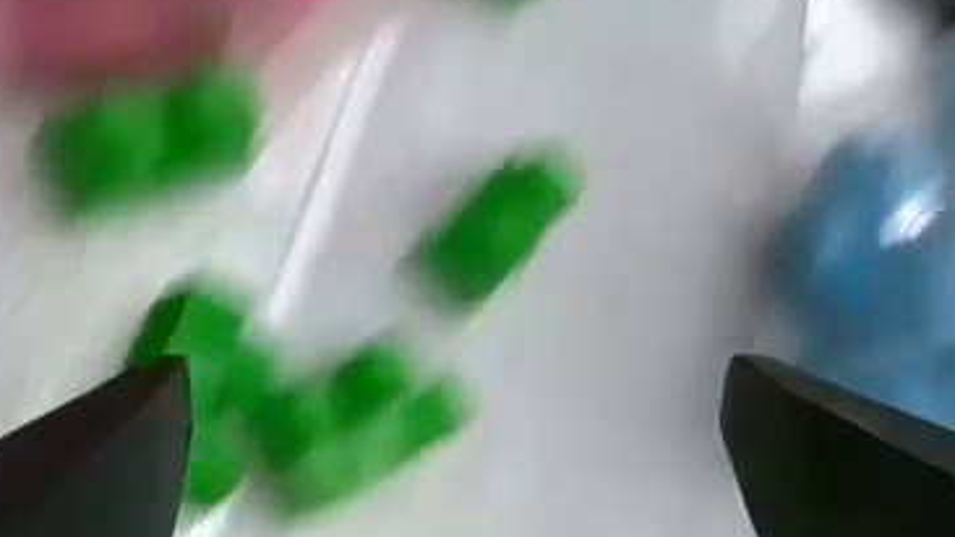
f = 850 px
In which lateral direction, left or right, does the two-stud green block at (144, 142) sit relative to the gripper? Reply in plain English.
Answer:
For alignment with the two-stud green block at (144, 142), the direction of travel is left.
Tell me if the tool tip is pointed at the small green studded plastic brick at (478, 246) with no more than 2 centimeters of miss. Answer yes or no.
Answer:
No.
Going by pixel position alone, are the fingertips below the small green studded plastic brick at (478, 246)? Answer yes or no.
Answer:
Yes.
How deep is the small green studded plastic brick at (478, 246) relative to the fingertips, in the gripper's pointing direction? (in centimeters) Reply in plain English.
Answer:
The forward offset of the small green studded plastic brick at (478, 246) from the gripper's fingertips along the tool axis is 19.1 centimeters.
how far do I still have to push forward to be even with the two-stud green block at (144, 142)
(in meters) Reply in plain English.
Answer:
The gripper's remaining advance to be level with the two-stud green block at (144, 142) is 0.147 meters.
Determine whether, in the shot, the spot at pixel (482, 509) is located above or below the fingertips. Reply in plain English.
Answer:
The spot at pixel (482, 509) appears below the fingertips in the shot.
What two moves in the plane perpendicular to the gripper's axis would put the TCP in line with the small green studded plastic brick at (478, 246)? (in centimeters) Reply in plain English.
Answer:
The sideways and vertical offset from the gripper's axis to the small green studded plastic brick at (478, 246) is 2.8 centimeters to the right and 4.4 centimeters down.
